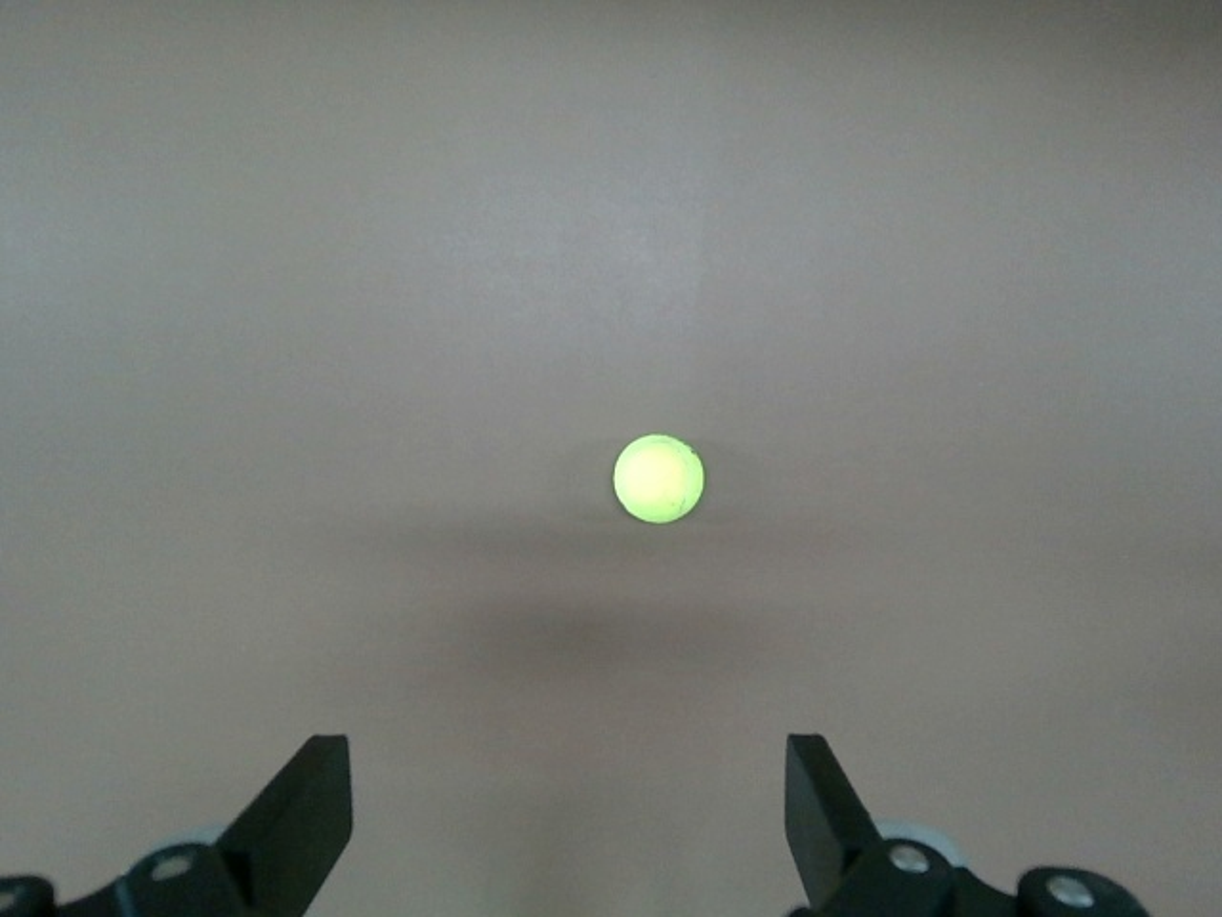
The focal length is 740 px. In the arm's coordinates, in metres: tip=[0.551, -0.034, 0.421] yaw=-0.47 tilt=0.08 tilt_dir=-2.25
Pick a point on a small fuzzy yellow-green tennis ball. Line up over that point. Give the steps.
Small fuzzy yellow-green tennis ball: pixel (659, 472)
Spot straight below the gripper: (612, 457)
Gap right in the image ≈ 0.035 m
Gap up in the image ≈ -0.005 m
Image right, in the arm's axes = (cos(yaw), sin(yaw)) = (cos(-0.47), sin(-0.47)) = (0.892, -0.453)
Image up, in the arm's axes = (-sin(yaw), cos(yaw)) = (0.453, 0.892)
Move = gap right · image right + gap up · image up = 0.035 · (0.892, -0.453) + (-0.005) · (0.453, 0.892) = (0.029, -0.020) m
Target = tip + move = (0.551, -0.034) + (0.029, -0.020) = (0.580, -0.054) m
Length of the move = √(0.029² + (-0.020)²) = 0.035 m
Lined up already (within 0.02 m)? 0.035 ≥ 0.02, so no
